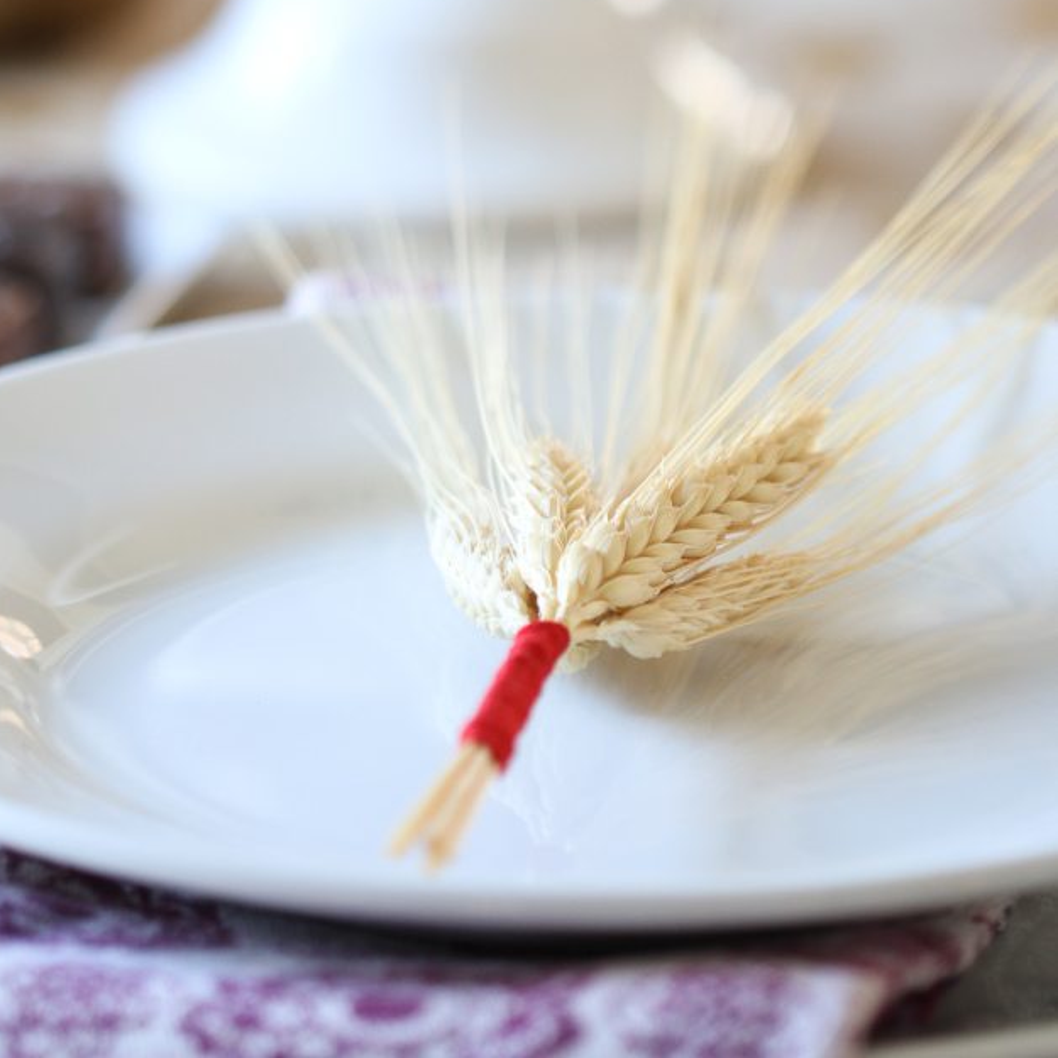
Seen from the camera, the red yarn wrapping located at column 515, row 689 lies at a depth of 0.597 metres.
